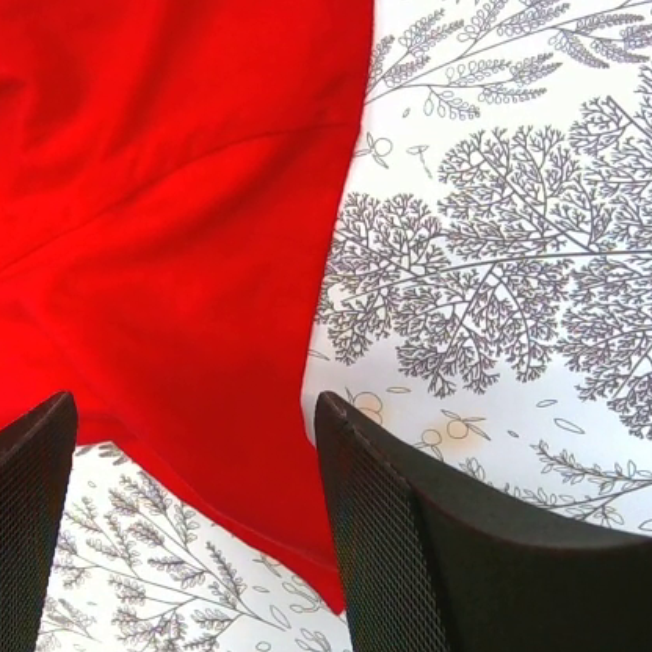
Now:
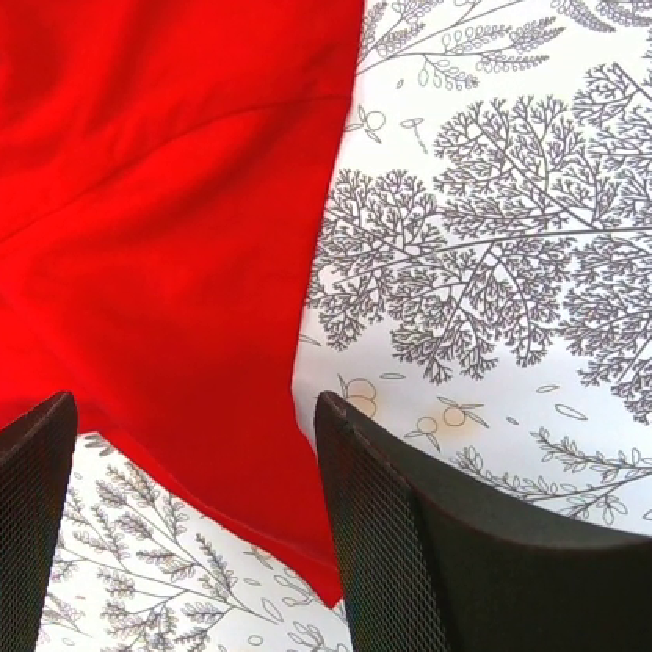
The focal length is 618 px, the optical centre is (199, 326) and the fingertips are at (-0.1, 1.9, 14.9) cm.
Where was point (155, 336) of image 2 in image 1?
[170, 349]
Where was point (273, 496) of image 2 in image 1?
[283, 505]
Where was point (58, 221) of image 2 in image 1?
[78, 239]
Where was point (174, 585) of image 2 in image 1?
[184, 592]
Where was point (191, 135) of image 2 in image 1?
[207, 159]
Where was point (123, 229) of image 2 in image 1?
[140, 247]
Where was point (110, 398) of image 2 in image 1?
[126, 409]
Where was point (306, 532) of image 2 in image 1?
[314, 538]
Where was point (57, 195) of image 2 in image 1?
[77, 213]
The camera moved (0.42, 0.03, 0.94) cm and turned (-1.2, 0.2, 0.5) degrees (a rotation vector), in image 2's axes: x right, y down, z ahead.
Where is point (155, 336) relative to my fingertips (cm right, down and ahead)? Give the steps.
In image 1: (170, 349)
Lens distortion: small
Without the rotation = (170, 349) rotated by (1.2, -0.2, -0.5) degrees = (168, 336)
Parallax in x = 168 - 155 = 13 px
Pixels from centre = 168 - 199 = -31 px
Depth = (focal length * move right - pixels from centre * move ahead) / parallax = (618 * 0.42 - (-31) * 0.94) / 13 = (259.56 - (-29.14)) / 13 = 288.7 / 13 = 22.2 cm
Right of the camera = (x - centre x) * depth / focal length = (155 - 199) * 22.2 / 618 = -1.6 cm
Down from the camera = (y - centre y) * depth / focal length = (336 - 326) * 22.2 / 618 = 0.4 cm
Offset = (right, down, depth) - fingertips = (-1.6, 0.4, 22.2) - (-0.1, 1.9, 14.9) = (-1.5, -1.5, 7.3) cm
Between the fingers? no
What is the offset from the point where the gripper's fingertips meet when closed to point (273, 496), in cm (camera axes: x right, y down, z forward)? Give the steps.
In image 1: (283, 505)
Lens distortion: small
Without the rotation = (283, 505) rotated by (1.2, -0.2, -0.5) degrees = (282, 490)
Parallax in x = 282 - 273 = 9 px, too small to triangulate
Depth by eye: about 21.8 cm
Right of the camera = (x - centre x) * depth / focal length = (273 - 199) * 21.8 / 618 = 2.6 cm
Down from the camera = (y - centre y) * depth / focal length = (496 - 326) * 21.8 / 618 = 6.0 cm
Offset = (right, down, depth) - fingertips = (2.6, 6.0, 21.8) - (-0.1, 1.9, 14.9) = (2.7, 4.1, 6.9) cm
Between the fingers? no
